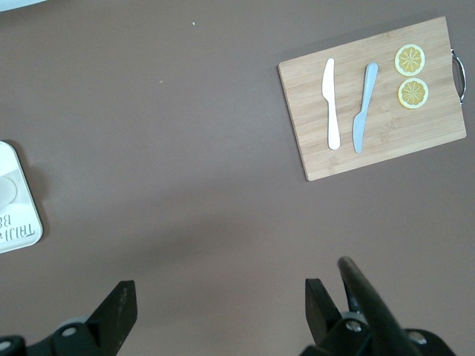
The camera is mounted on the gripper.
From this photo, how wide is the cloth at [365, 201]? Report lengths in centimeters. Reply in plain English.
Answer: I can't see the cloth here.
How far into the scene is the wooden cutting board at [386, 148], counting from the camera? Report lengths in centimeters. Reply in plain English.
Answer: Estimated at 56.6 cm.
